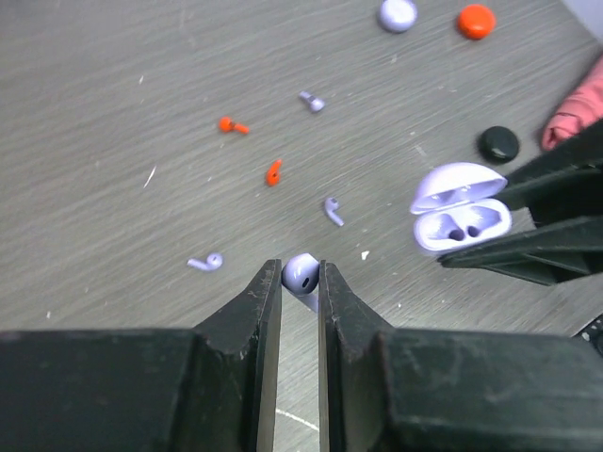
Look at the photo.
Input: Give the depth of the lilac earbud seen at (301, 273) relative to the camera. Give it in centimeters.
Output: ~13.8 centimeters
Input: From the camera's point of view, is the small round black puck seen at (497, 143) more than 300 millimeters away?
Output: yes
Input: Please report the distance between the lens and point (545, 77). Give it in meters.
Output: ~0.517 meters
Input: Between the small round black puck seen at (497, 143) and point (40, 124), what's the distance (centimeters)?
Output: ~51.6 centimeters
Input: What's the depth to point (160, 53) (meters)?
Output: ~0.434 meters
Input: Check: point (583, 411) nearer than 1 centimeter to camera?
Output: no
